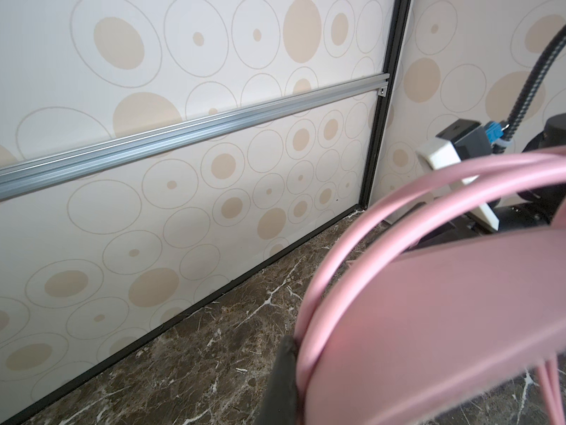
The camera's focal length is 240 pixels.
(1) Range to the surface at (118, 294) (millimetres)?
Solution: 547 mm
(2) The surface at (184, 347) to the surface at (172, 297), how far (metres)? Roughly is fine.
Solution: 0.12 m
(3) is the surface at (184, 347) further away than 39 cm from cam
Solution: yes
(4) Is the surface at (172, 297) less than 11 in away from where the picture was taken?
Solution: no
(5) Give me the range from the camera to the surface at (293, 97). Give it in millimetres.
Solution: 544 mm
